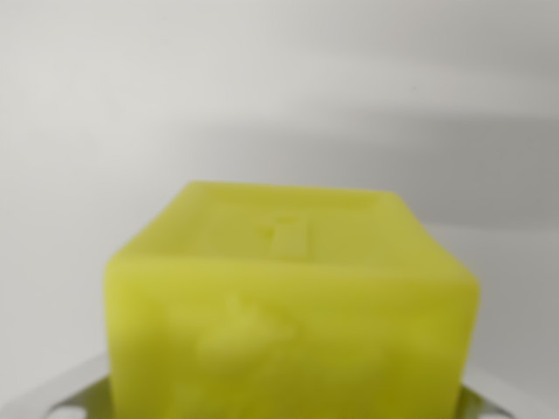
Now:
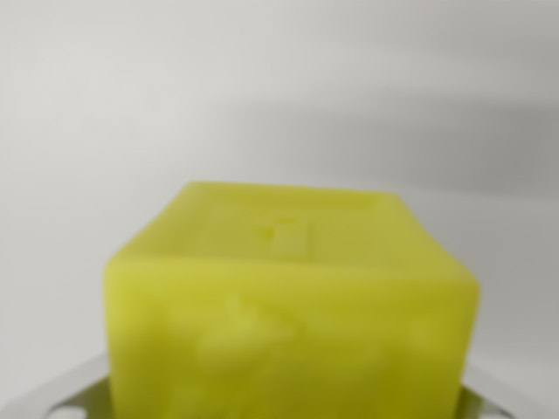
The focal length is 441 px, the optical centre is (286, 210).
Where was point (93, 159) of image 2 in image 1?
[39, 180]
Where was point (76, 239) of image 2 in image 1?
[21, 280]
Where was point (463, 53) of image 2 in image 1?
[514, 45]
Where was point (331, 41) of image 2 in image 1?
[343, 29]
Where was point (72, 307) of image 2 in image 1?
[19, 362]
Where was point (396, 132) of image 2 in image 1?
[425, 145]
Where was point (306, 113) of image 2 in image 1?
[310, 121]
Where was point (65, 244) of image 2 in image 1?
[7, 286]
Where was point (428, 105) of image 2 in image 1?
[467, 111]
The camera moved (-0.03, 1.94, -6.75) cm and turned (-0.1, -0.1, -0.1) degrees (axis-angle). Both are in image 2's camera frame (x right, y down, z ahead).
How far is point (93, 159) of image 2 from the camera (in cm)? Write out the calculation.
Match in image 1: (39, 180)
Lens distortion: small
With the camera's turn undone = (39, 180) rotated by (0.1, 0.1, 0.1) degrees = (40, 179)
Disparity in x = 40 - 93 = -53 px
Pixels from centre = 40 - 286 = -246 px
Depth = (focal length · move right - pixels from centre · move ahead) / disparity = (441 · (-0.03) - (-246) · (-6.75)) / (-53) = (-13.23 - 1660.5) / (-53) = -1673.73 / (-53) = 31.6 cm
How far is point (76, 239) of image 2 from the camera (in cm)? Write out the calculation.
Match in image 1: (21, 280)
Lens distortion: small
With the camera's turn undone = (21, 280) rotated by (0.1, 0.1, 0.1) degrees = (22, 279)
Disparity in x = 22 - 76 = -54 px
Pixels from centre = 22 - 286 = -264 px
Depth = (focal length · move right - pixels from centre · move ahead) / disparity = (441 · (-0.03) - (-264) · (-6.75)) / (-54) = (-13.23 - 1782) / (-54) = -1795.23 / (-54) = 33.2 cm
